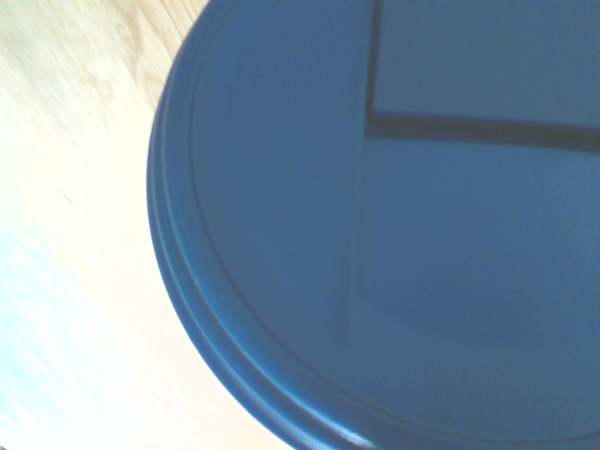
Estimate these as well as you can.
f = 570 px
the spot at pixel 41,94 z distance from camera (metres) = 0.312
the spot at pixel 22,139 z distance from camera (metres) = 0.326
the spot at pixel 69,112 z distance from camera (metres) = 0.324
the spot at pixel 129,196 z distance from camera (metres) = 0.374
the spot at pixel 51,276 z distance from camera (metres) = 0.395
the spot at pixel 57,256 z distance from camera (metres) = 0.385
